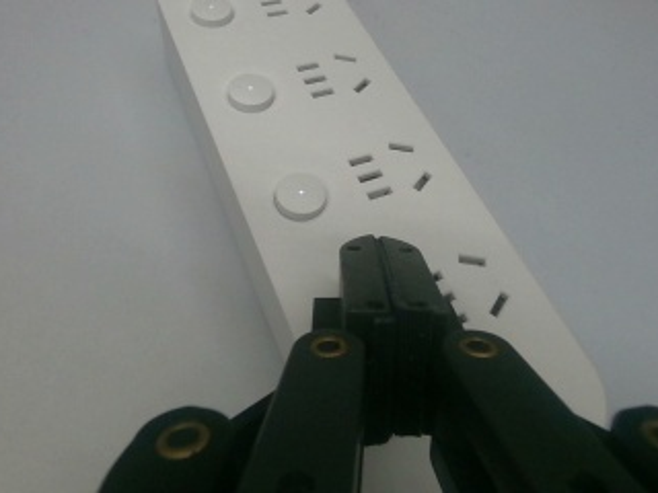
distance from the round button located at (301, 194) to the spot at pixel (60, 364) (meters) = 0.09
distance camera to the power strip located at (334, 132) (meters) = 0.15
